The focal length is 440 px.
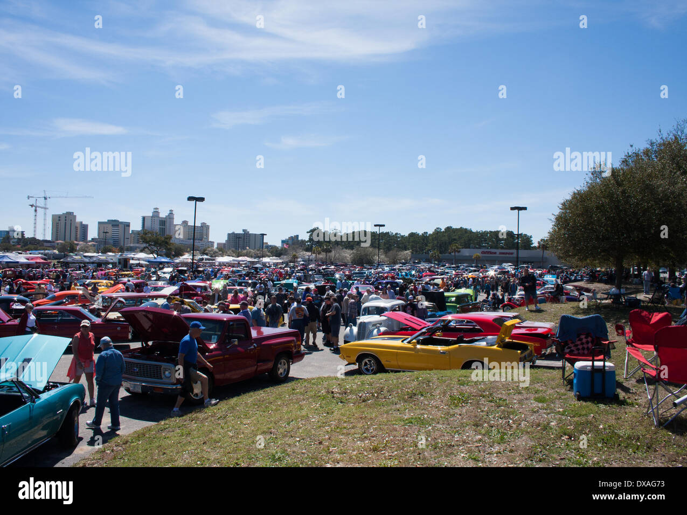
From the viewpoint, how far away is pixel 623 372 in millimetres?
8523

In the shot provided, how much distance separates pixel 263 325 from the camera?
1386cm

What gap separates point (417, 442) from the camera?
537cm

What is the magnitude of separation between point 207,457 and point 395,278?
127 feet

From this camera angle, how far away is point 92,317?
13.7m

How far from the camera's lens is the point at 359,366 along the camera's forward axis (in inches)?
412

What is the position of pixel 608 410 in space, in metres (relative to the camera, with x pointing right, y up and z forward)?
(3.58, -2.07, 6.00)

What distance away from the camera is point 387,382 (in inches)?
321

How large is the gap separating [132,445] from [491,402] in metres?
5.17

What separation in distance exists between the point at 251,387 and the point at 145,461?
13.4 feet

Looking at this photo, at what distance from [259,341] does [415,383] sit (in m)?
3.59

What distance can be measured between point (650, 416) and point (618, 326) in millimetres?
2537

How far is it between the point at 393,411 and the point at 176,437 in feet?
10.3

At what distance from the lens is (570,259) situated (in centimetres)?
2188

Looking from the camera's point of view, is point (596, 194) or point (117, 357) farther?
point (596, 194)

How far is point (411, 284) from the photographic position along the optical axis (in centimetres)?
2872

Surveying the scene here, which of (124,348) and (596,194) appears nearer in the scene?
(124,348)

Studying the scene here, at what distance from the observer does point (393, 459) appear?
4.90 meters

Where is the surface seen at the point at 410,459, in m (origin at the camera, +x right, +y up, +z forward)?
(0.74, -2.23, 4.89)
